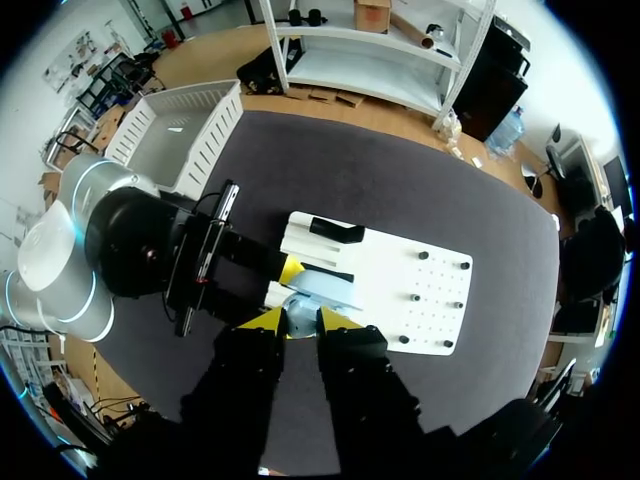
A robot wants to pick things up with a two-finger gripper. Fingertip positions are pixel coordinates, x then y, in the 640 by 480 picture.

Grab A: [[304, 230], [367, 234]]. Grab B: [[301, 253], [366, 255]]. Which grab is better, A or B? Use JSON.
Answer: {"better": "A", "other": "slips"}

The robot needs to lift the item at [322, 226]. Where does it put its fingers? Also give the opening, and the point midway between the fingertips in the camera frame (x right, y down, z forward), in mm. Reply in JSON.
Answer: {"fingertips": [[332, 248], [339, 219]], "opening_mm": 42, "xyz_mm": [37, 1, 280]}

